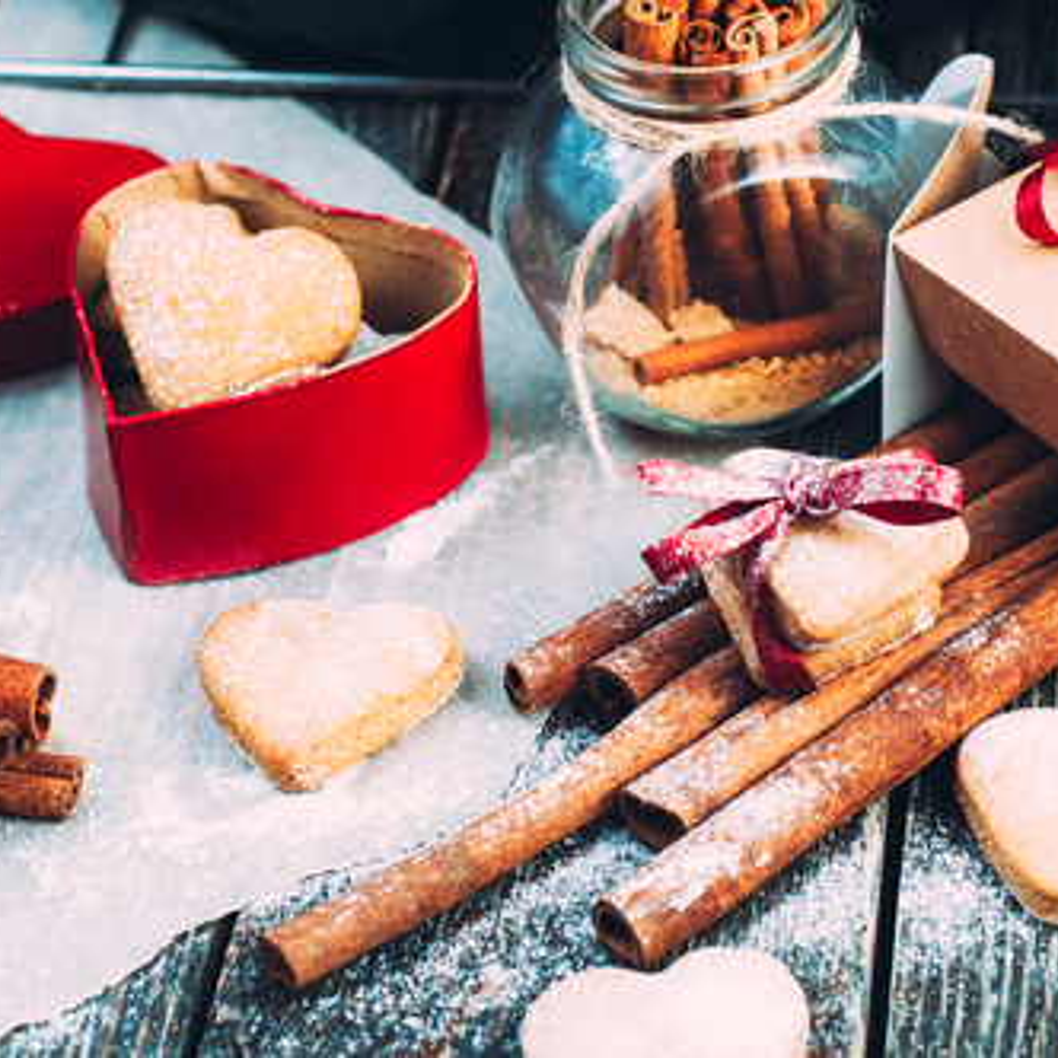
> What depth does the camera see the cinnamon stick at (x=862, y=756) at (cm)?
~39.8 cm
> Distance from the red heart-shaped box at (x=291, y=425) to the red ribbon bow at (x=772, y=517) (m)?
~0.103 m
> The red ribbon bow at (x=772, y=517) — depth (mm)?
~400 mm
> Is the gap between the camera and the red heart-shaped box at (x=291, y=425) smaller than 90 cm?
yes
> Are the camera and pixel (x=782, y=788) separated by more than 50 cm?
no
